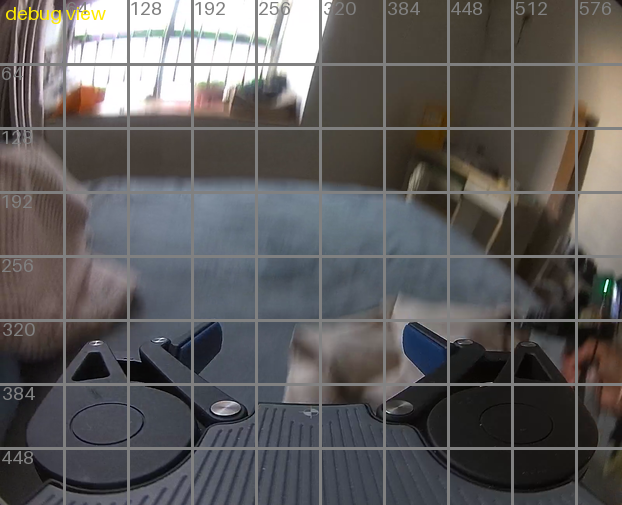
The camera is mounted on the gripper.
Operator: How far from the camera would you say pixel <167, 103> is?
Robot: From the viewpoint of this photo, pixel <167, 103> is 113.6 cm away.
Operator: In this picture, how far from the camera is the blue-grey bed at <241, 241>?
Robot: The blue-grey bed at <241, 241> appears at a camera distance of 51.9 cm.
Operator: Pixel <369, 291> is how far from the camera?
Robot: The image puts pixel <369, 291> at a depth of 48.1 cm.
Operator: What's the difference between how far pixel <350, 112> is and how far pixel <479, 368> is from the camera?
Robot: Subtracting the depth of pixel <479, 368> from that of pixel <350, 112> gives 130.8 cm.
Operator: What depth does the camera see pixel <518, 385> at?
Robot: In camera coordinates, pixel <518, 385> has a depth of 6.2 cm.
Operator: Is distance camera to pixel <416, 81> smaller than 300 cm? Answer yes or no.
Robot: Yes
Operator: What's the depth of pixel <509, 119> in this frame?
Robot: The scene depth at pixel <509, 119> is 138.4 cm.
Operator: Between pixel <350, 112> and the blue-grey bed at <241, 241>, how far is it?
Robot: The distance from the blue-grey bed at <241, 241> to pixel <350, 112> is 118.0 cm.
